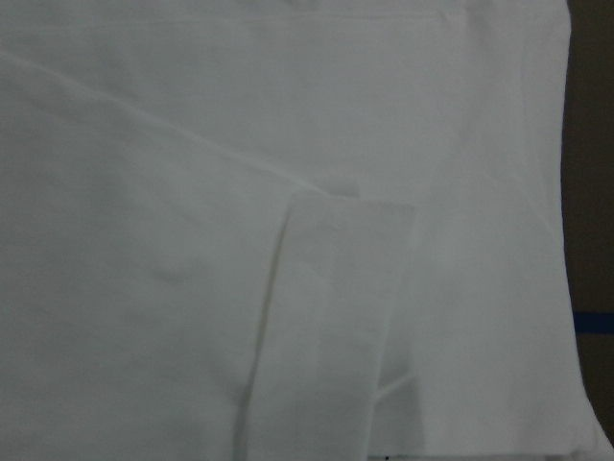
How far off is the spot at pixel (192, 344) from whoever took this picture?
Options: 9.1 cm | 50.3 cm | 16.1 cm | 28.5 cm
16.1 cm
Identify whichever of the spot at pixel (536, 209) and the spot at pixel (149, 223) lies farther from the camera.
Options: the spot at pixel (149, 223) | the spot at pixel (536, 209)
the spot at pixel (536, 209)
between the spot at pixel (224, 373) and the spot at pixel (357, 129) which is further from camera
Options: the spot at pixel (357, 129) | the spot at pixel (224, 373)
the spot at pixel (357, 129)
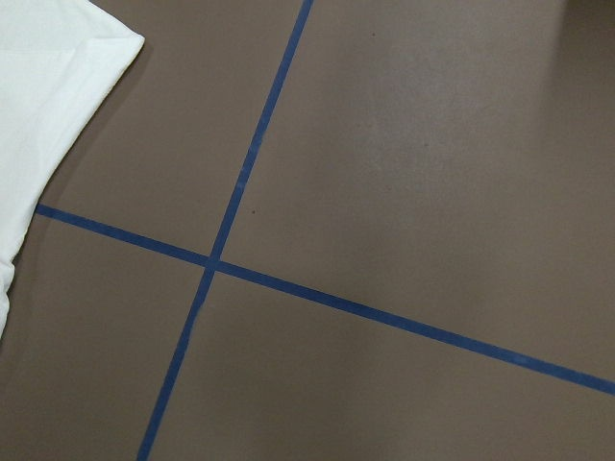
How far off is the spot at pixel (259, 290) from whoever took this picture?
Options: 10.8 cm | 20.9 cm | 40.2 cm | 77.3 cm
40.2 cm
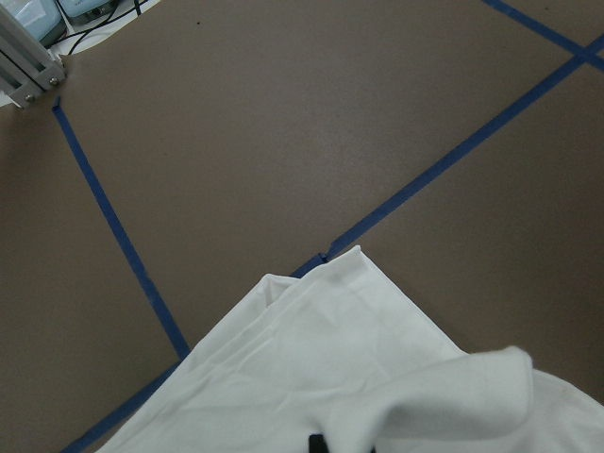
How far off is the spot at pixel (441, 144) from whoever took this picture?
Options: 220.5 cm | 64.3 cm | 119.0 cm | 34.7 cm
34.7 cm
